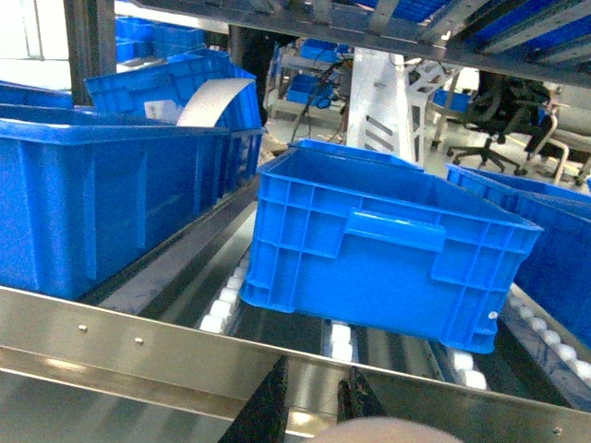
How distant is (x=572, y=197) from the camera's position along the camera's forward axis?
90.5 cm

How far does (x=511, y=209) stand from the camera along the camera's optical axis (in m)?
0.774

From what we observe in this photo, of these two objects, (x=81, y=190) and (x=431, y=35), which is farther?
(x=431, y=35)

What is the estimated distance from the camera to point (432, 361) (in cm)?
48.1

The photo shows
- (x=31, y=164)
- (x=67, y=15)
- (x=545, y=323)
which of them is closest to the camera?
(x=31, y=164)

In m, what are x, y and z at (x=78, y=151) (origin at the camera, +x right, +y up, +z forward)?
(-0.208, 0.072, 0.342)

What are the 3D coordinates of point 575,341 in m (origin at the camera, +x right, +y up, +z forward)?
(0.424, -0.174, 0.579)

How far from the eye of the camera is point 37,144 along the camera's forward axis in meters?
0.320

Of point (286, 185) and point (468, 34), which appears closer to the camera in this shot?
point (286, 185)

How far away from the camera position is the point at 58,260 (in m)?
0.363

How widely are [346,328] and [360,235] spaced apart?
0.125 m

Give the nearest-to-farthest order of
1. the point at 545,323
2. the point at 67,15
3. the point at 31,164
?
the point at 31,164 < the point at 545,323 < the point at 67,15

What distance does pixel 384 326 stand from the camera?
0.449 meters

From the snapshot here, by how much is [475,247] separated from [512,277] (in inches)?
2.44

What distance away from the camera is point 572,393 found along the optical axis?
1.280 feet

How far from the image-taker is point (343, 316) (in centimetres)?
44.9

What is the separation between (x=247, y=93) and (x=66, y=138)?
72.5 centimetres

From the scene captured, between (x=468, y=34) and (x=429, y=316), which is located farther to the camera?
(x=468, y=34)

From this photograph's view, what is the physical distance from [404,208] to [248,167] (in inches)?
29.42

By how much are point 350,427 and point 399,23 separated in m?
1.128

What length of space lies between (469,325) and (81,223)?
0.437m

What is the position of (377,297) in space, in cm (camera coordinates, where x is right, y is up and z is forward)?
(8.5, -7.9, 43.5)

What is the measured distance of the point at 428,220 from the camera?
1.313ft
